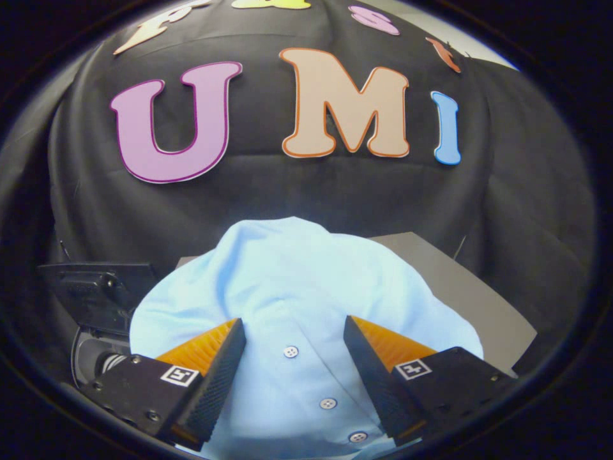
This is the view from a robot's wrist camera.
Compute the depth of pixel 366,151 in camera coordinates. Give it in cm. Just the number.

40.9

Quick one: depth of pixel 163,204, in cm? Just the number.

36.6

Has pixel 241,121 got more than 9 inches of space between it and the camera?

Yes.

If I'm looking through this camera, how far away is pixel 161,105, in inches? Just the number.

10.0

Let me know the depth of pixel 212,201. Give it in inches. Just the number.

15.3

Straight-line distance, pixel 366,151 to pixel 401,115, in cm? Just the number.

14.6

